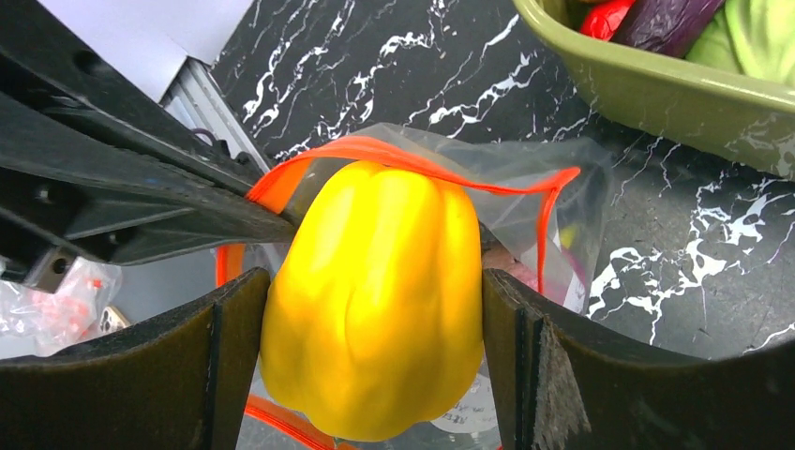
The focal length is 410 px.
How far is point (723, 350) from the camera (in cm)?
28.8
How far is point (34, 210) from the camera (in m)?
0.13
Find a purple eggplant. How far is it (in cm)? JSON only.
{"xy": [664, 23], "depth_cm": 22.7}
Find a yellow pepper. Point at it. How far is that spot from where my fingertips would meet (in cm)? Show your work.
Where the fingertips would meet: at (375, 276), depth ≈ 14.9 cm
Yellow pepper: at (371, 351), depth ≈ 10.8 cm
Forward = object depth - fingertip depth = 10.8 - 14.9 = -4.1 cm
Right of the fingertips ≈ 0.1 cm
Down from the fingertips ≈ 1.5 cm
Straight-line distance = √(forward² + right² + down²) = √((-4.1)² + 0.1² + 1.5²) = 4.4 cm
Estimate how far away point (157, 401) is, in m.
0.07
